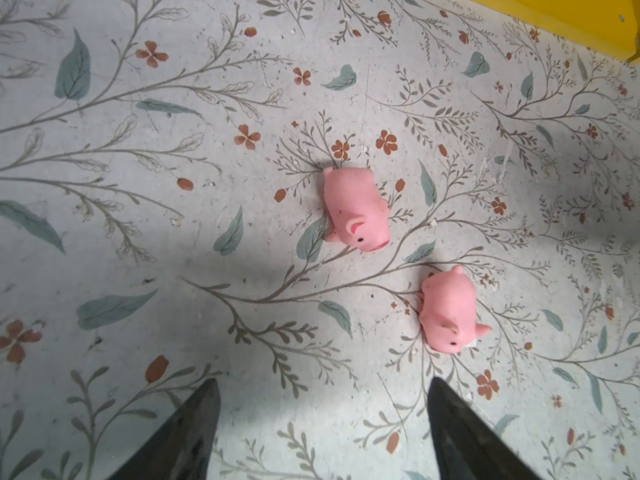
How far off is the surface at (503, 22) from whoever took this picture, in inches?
around 10 inches

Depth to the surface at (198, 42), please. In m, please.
around 0.15 meters

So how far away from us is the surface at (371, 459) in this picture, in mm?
around 150 millimeters

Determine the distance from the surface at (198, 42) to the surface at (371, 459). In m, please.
around 0.24 meters

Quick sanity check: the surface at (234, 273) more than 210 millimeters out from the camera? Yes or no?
no

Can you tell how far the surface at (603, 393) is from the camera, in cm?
around 22 centimeters

